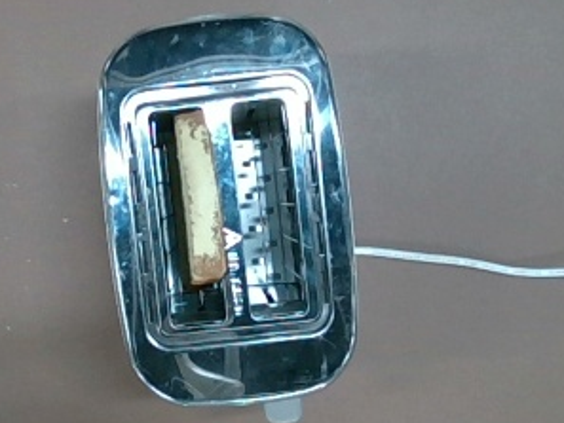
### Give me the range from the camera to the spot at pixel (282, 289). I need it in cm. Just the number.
53.2

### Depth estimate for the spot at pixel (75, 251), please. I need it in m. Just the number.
0.636

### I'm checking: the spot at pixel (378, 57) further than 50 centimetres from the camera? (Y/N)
Y

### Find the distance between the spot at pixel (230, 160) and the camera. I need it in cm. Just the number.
47.2

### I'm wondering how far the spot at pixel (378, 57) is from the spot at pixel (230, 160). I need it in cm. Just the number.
23.9

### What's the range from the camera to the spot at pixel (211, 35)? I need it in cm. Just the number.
46.4

